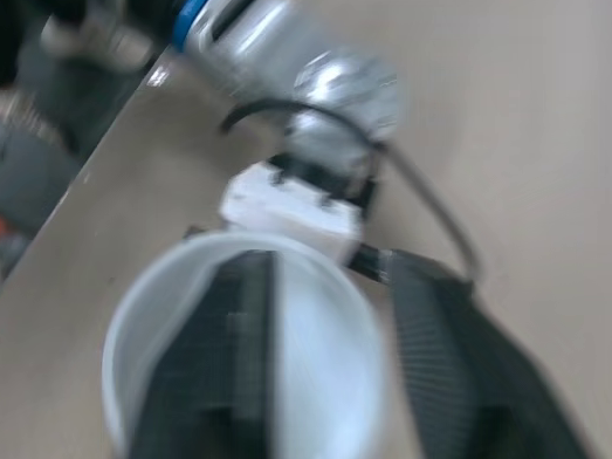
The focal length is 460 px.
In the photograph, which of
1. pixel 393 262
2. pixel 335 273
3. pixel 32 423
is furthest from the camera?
pixel 32 423

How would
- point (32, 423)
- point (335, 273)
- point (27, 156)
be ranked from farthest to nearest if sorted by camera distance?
1. point (27, 156)
2. point (32, 423)
3. point (335, 273)

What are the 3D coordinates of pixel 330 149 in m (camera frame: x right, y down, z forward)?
(0.010, -0.035, 0.200)

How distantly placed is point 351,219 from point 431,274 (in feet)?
0.335

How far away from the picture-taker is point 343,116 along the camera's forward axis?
20.1cm

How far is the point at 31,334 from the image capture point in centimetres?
21.2

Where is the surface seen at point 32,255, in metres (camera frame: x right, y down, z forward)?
(-0.139, 0.013, 0.225)

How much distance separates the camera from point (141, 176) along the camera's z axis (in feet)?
0.834

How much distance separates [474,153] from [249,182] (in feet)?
0.638

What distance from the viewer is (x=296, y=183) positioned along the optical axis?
19.1 cm

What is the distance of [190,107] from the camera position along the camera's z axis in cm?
27.7

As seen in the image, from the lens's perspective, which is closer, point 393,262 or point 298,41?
point 393,262

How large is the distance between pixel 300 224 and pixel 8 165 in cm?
30.5

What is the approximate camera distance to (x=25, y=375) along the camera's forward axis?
0.204m

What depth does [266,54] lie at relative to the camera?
209mm

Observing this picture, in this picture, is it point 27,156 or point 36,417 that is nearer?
point 36,417

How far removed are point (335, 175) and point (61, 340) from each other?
0.496ft

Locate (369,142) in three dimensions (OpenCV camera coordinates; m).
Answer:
(0.028, -0.039, 0.204)

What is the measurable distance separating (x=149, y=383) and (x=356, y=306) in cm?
8.8

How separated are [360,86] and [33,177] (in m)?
0.311

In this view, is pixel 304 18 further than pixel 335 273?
Yes

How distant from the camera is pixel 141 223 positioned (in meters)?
0.244

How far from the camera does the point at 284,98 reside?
21.0 cm
